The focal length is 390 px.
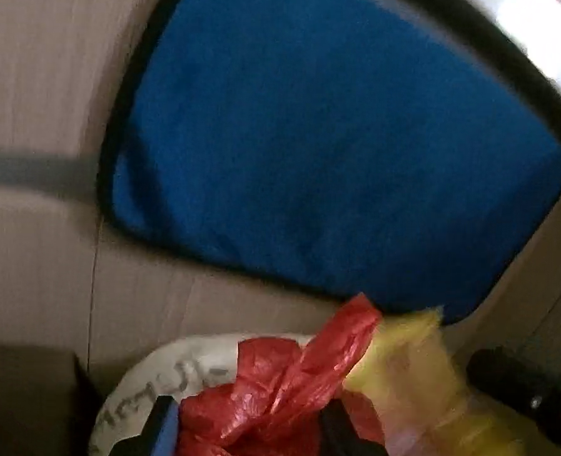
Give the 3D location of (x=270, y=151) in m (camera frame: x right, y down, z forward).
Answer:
(-0.005, -0.041, 0.201)

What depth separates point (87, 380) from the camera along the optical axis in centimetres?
24.3

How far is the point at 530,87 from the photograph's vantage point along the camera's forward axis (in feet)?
0.781

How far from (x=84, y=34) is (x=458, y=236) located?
28.5cm

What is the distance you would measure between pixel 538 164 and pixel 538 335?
0.185m

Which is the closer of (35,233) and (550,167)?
(35,233)

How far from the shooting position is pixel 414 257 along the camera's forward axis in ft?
0.928

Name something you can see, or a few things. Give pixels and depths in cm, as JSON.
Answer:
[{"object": "blue panel", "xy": [308, 101], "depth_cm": 19.4}, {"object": "crumpled red plastic bag", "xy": [251, 446], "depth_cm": 10.7}]

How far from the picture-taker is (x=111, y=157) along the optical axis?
0.566ft

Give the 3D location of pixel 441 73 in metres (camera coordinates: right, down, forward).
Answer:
(0.098, -0.098, 0.208)

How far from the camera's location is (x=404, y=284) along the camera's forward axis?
0.296m

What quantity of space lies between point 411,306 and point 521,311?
0.162m

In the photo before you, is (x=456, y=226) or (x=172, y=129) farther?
(x=456, y=226)

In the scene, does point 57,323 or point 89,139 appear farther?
point 57,323

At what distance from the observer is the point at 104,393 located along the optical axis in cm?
26.2

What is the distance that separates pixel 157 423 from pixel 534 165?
331 millimetres

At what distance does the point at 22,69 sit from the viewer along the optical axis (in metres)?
0.141

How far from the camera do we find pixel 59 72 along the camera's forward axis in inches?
5.89
